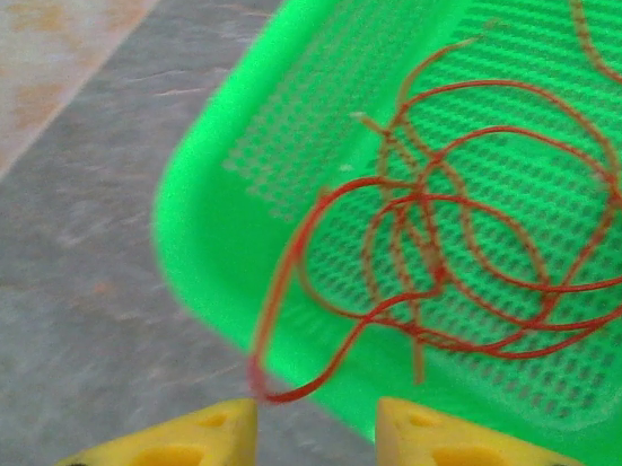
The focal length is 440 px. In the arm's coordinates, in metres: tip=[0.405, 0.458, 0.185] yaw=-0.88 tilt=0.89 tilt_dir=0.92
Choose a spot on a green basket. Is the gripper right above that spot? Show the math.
Green basket: at (204, 245)
Where the gripper would land: (367, 427)
Gap right in the image ~ -0.074 m
Gap up in the image ~ 0.080 m
Image right, in the arm's axes = (cos(yaw), sin(yaw)) = (cos(-0.88), sin(-0.88)) = (0.637, -0.771)
Image up, in the arm's axes = (-sin(yaw), cos(yaw)) = (0.771, 0.637)
Move = gap right * image right + gap up * image up = -0.074 * (0.637, -0.771) + 0.080 * (0.771, 0.637) = (0.015, 0.108) m
Target = tip + move = (0.405, 0.458) + (0.015, 0.108) = (0.420, 0.566) m
Distance to move = sqrt(0.015**2 + 0.108**2) = 0.109 m
Lined up (within 0.02 m)? 0.109 >= 0.02, so no
